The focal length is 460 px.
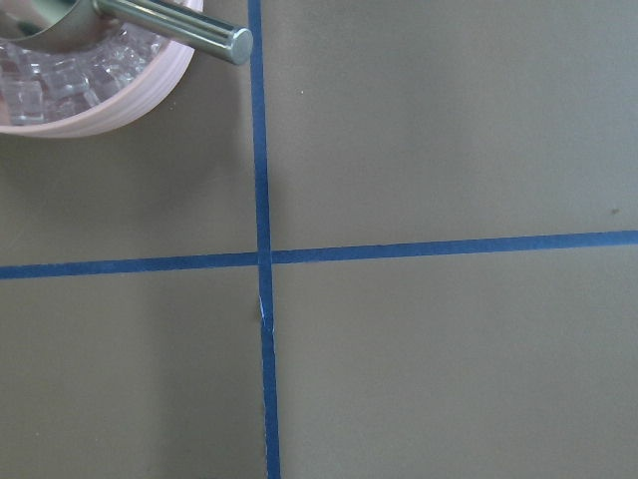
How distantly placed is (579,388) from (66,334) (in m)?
0.383

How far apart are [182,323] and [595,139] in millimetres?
339

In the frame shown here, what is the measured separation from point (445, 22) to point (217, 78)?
180 millimetres

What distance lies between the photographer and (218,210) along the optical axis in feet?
1.153

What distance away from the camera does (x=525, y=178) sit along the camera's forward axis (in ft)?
1.128

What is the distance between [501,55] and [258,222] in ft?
0.735

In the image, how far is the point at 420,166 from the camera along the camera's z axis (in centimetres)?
34.7

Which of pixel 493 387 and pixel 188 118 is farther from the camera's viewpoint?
pixel 188 118

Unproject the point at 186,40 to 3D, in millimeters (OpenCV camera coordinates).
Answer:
(-69, -103, 239)

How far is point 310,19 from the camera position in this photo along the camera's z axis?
35.8 cm

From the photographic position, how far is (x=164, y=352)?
0.346m

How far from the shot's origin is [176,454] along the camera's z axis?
341 mm

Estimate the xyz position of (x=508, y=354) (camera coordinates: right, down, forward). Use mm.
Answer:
(138, 85, 336)

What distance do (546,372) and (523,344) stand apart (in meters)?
0.026

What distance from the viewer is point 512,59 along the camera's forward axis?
1.147ft

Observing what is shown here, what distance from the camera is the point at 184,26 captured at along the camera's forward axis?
9.34 inches

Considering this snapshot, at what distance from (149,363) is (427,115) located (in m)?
0.281

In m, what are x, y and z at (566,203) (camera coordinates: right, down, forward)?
(0.183, -0.026, 0.341)

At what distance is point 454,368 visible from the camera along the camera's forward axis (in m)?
0.337
